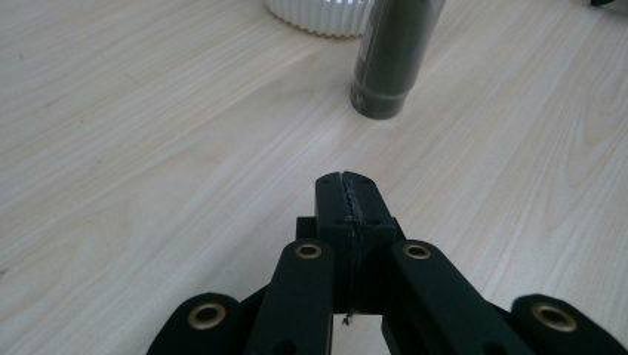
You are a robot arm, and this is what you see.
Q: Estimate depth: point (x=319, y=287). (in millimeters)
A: About 62 mm
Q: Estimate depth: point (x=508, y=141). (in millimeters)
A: About 214 mm
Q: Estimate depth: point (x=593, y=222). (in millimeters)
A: About 188 mm
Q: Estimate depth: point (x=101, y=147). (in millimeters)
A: About 186 mm
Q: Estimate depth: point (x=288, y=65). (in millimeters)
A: About 233 mm
